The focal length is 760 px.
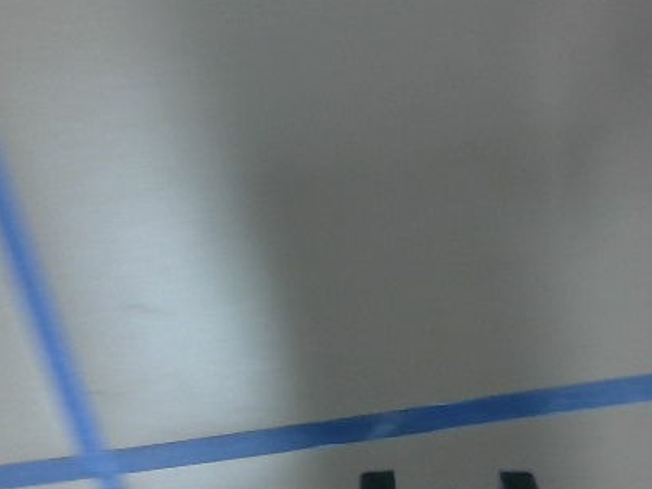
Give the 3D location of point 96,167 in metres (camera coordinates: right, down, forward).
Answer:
(-0.073, -0.025, 0.248)

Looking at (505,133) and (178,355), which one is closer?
(505,133)

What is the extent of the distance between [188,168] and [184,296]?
44 mm

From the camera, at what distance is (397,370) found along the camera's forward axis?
259 millimetres

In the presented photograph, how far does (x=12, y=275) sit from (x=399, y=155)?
0.14m

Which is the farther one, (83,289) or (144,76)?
(83,289)

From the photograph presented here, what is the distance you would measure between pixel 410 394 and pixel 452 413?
0.055 ft

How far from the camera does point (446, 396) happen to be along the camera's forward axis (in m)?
0.26

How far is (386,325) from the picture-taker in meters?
0.25

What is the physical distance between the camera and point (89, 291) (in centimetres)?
26.2

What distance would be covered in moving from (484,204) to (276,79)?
0.248ft

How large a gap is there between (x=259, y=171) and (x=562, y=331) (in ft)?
0.37

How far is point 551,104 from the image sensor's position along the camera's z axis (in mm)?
226

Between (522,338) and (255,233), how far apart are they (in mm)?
96

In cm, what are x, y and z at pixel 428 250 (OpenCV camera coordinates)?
(3.3, 0.2, 24.5)

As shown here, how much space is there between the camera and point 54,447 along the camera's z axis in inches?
11.16

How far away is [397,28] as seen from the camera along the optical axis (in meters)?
0.22

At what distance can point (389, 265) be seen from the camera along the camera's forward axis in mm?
248

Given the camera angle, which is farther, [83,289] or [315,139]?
[83,289]

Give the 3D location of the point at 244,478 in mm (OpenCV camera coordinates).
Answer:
(-29, 85, 279)

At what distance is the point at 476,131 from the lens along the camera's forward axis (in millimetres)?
231
